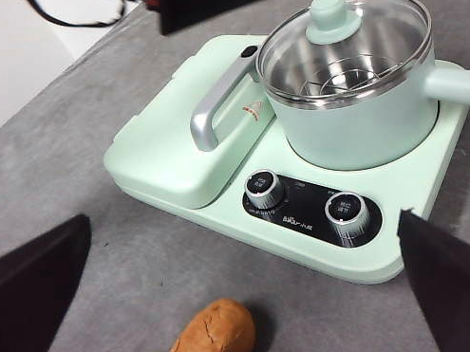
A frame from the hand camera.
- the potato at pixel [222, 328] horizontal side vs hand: left
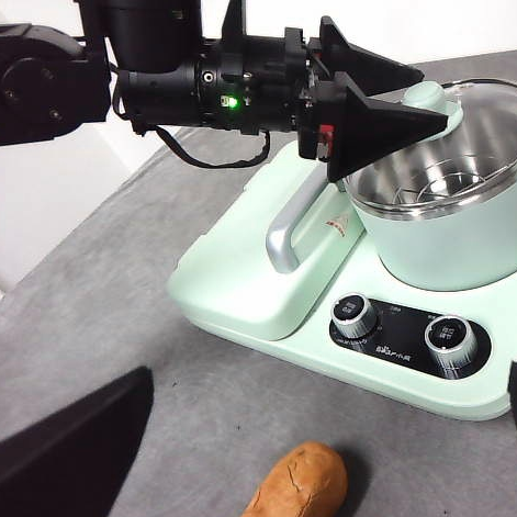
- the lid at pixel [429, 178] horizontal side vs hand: right
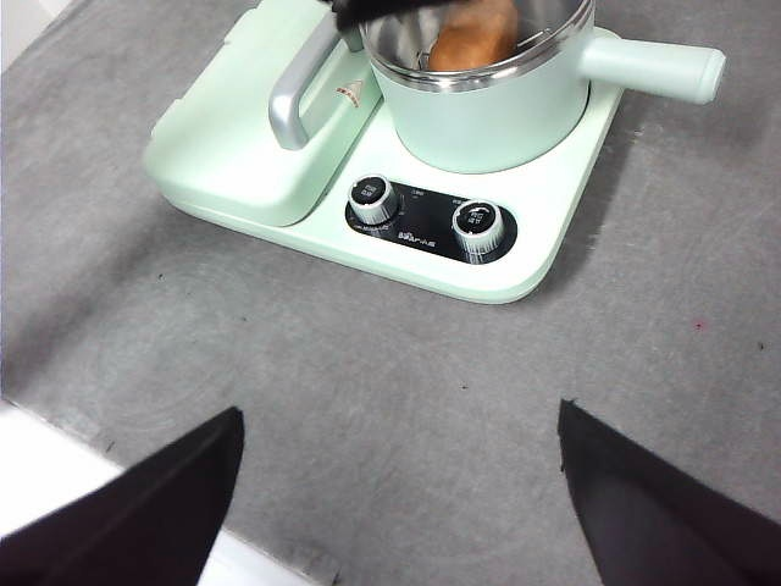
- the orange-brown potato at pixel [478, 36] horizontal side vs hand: right
